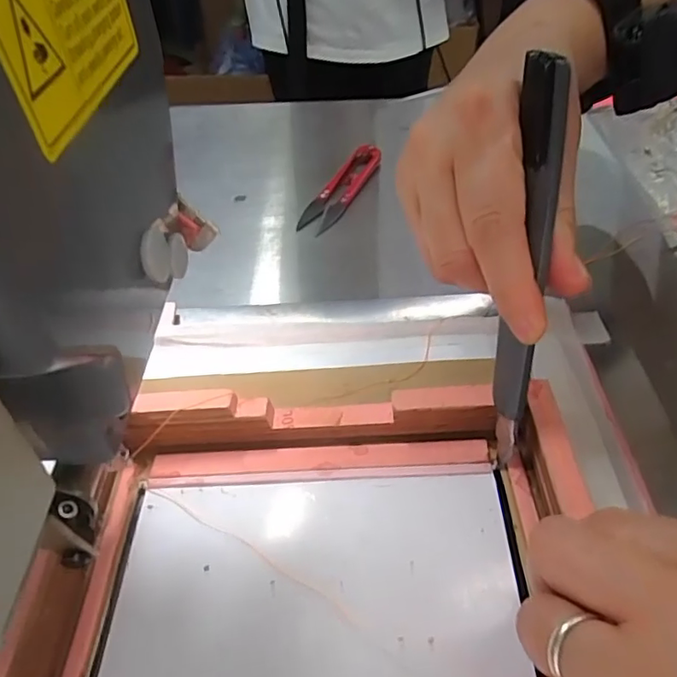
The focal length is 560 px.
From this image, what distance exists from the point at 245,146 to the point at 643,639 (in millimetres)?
465

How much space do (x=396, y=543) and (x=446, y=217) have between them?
0.12 m

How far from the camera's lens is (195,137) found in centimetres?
51.1

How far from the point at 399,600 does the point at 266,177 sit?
35.2cm

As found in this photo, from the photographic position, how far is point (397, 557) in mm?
206

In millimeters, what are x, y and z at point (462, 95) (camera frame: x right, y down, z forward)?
(41, -80, 194)

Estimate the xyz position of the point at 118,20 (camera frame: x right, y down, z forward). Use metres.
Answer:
(-0.048, -0.068, 0.127)

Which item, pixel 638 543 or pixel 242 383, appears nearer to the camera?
pixel 638 543

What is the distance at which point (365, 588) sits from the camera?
7.80 inches

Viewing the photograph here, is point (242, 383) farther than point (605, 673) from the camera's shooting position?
Yes

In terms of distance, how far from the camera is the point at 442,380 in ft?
0.89

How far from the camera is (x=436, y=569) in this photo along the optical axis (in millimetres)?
202

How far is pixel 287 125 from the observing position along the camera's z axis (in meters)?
0.53

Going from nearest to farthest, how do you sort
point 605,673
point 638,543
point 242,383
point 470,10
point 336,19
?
point 605,673
point 638,543
point 242,383
point 336,19
point 470,10

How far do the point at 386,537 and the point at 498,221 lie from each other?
12.4cm

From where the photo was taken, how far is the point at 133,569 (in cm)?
21.2

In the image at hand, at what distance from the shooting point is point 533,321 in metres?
0.19

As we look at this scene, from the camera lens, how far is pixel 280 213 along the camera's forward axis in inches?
16.23

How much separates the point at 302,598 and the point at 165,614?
1.99 inches

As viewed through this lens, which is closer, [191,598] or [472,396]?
[191,598]

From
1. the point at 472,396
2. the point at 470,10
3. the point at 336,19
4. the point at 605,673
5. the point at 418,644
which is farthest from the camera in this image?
the point at 470,10

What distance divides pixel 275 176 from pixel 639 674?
411 millimetres

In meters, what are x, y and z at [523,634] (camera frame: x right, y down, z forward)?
(0.051, 0.082, 0.146)
